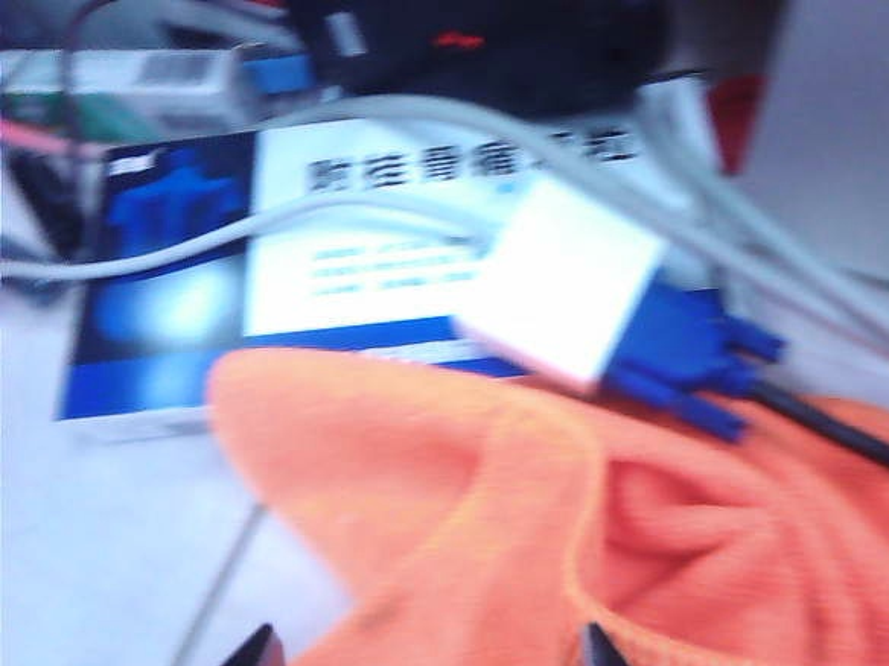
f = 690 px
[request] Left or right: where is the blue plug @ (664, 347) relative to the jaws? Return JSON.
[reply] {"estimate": "right"}
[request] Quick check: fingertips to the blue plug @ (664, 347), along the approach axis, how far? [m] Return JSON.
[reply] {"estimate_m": 0.084}
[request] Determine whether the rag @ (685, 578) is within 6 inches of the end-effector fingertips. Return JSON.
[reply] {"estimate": true}
